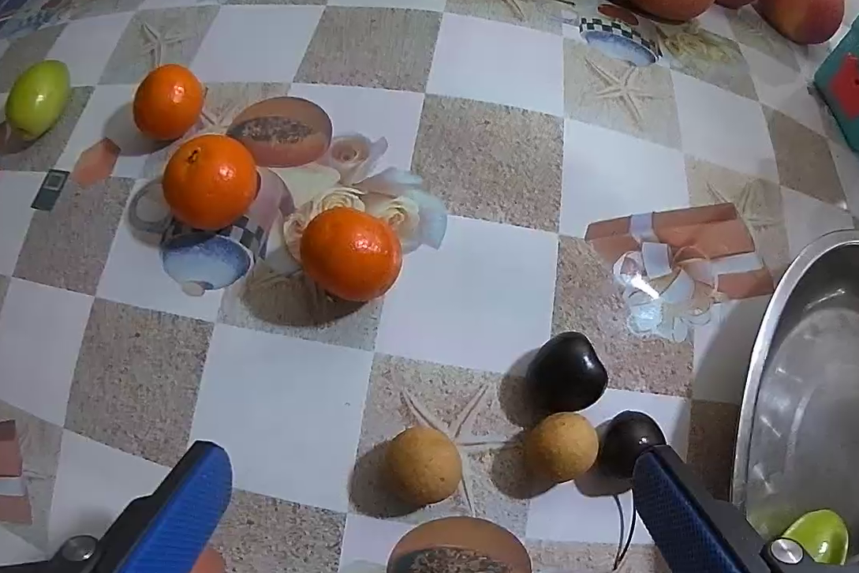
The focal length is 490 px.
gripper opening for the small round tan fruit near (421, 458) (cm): 2.4
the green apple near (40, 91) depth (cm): 18.5
